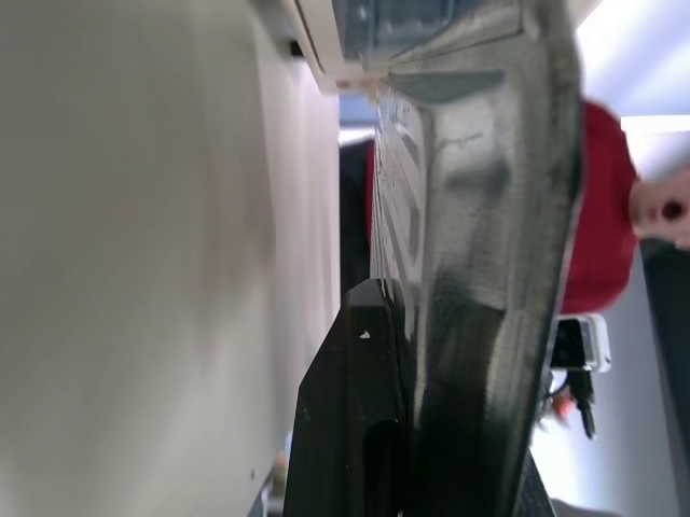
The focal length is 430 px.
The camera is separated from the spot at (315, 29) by 0.261m.
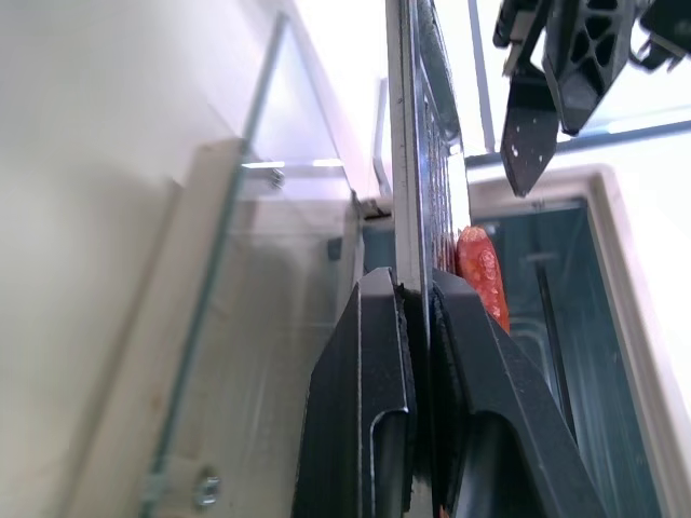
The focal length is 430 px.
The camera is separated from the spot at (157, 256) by 0.171m.
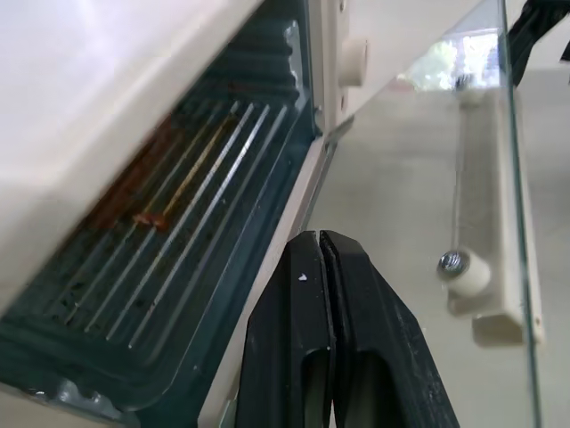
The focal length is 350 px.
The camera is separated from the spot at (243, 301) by 0.210m.
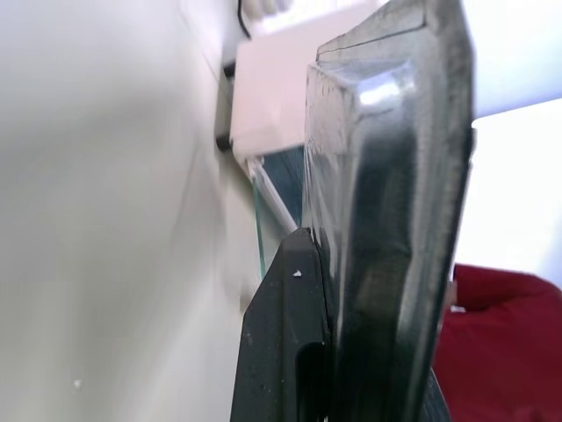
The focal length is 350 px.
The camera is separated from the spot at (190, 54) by 0.324m.
